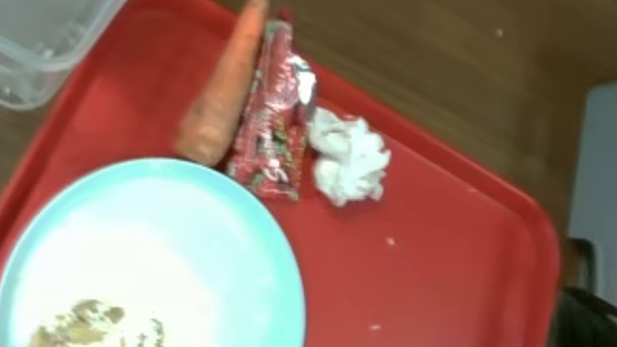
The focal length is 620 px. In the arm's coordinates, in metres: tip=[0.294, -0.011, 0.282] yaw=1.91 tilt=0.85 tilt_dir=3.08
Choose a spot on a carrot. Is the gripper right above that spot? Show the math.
Carrot: at (211, 118)
Where the gripper would land: (43, 305)
Gap right in the picture ~ 0.087 m
Gap up in the picture ~ 0.114 m
Picture right, in the arm's axes = (cos(yaw), sin(yaw)) = (cos(1.91), sin(1.91)) = (-0.333, 0.943)
Picture up, in the arm's axes = (-sin(yaw), cos(yaw)) = (-0.943, -0.333)
Move = gap right * picture right + gap up * picture up = 0.087 * (-0.333, 0.943) + 0.114 * (-0.943, -0.333) = (-0.136, 0.044) m
New position = tip + move = (0.294, -0.011) + (-0.136, 0.044) = (0.158, 0.033) m
Length of the move = sqrt((-0.136)**2 + 0.044**2) = 0.143 m
Lined up (within 0.02 m)? 0.143 >= 0.02, so no
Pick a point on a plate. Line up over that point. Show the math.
Plate: at (158, 234)
Where the gripper would land: (43, 305)
Gap right in the picture ~ 0.064 m
Gap up in the picture ~ 0.043 m
Picture right, in the arm's axes = (cos(yaw), sin(yaw)) = (cos(1.91), sin(1.91)) = (-0.333, 0.943)
Picture up, in the arm's axes = (-sin(yaw), cos(yaw)) = (-0.943, -0.333)
Move = gap right * picture right + gap up * picture up = 0.064 * (-0.333, 0.943) + 0.043 * (-0.943, -0.333) = (-0.062, 0.046) m
New position = tip + move = (0.294, -0.011) + (-0.062, 0.046) = (0.232, 0.035) m
Length of the move = sqrt((-0.062)**2 + 0.046**2) = 0.077 m
Lined up before the move (within 0.02 m)? 0.077 >= 0.02, so no
